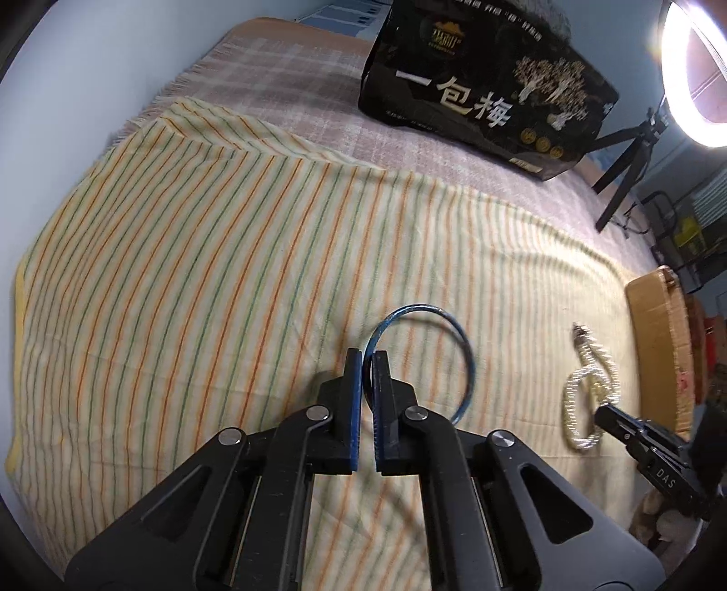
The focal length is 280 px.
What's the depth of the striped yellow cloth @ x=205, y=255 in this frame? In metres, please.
0.13
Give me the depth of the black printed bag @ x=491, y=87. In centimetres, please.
17
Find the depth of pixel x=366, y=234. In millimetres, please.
158
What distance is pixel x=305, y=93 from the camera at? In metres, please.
0.20
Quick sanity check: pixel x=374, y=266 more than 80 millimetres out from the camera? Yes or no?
yes
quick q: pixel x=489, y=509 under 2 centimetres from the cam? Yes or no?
no
